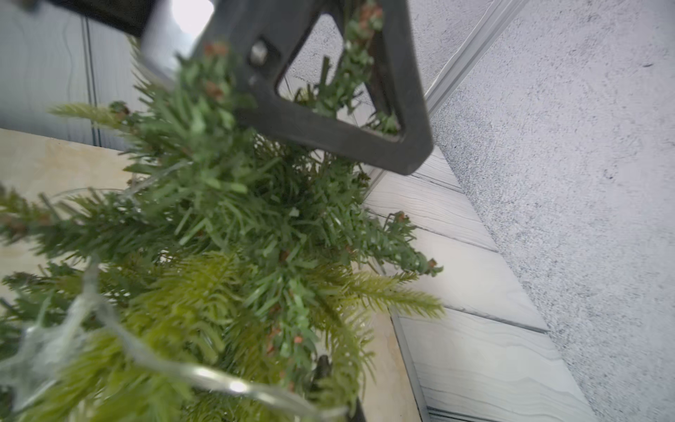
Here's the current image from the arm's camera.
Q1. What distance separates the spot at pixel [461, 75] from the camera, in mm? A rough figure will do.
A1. Around 444 mm.

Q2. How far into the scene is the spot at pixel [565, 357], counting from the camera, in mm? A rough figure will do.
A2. Around 321 mm.

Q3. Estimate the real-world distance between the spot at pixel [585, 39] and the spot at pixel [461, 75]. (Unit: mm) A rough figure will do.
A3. Around 161 mm.

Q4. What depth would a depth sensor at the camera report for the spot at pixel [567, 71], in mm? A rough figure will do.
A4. Around 337 mm.

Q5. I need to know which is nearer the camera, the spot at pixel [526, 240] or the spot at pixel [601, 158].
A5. The spot at pixel [601, 158].

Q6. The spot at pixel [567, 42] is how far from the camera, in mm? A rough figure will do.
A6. Around 338 mm.

